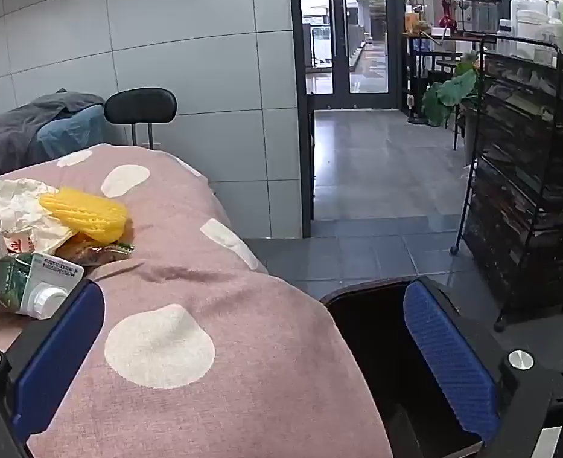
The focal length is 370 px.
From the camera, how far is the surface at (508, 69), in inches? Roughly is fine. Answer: Close to 37 in.
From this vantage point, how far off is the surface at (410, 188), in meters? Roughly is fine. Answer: Maybe 2.36 m.
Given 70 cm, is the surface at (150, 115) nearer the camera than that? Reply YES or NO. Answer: NO.
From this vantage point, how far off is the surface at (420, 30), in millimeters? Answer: It's roughly 3686 mm from the lens.
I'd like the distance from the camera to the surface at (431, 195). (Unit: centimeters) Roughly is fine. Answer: Roughly 225 cm.
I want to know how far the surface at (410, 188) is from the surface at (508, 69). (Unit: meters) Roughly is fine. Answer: They're about 1.44 m apart.
